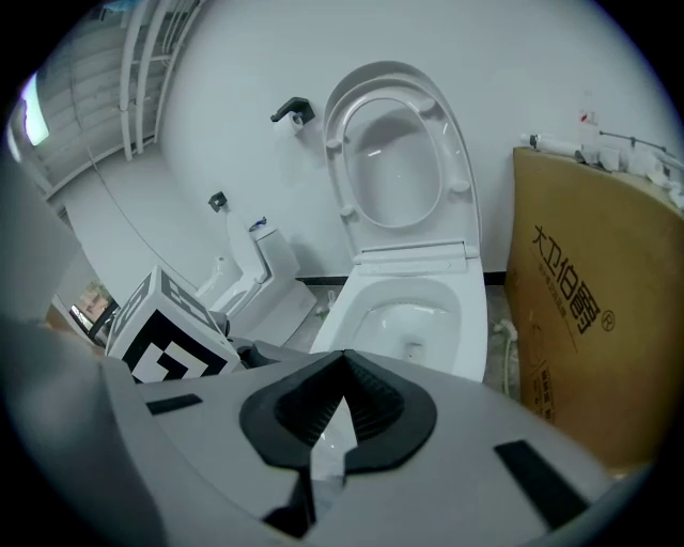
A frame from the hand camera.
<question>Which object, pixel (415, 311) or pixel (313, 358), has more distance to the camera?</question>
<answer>Pixel (415, 311)</answer>
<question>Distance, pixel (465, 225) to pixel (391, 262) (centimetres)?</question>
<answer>22.1 cm</answer>
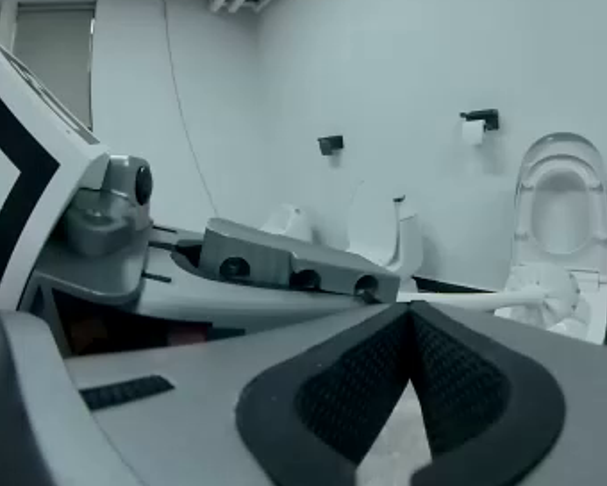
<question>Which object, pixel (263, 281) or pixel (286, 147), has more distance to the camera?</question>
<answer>Pixel (286, 147)</answer>
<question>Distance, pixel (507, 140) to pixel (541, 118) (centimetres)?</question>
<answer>19.6 cm</answer>
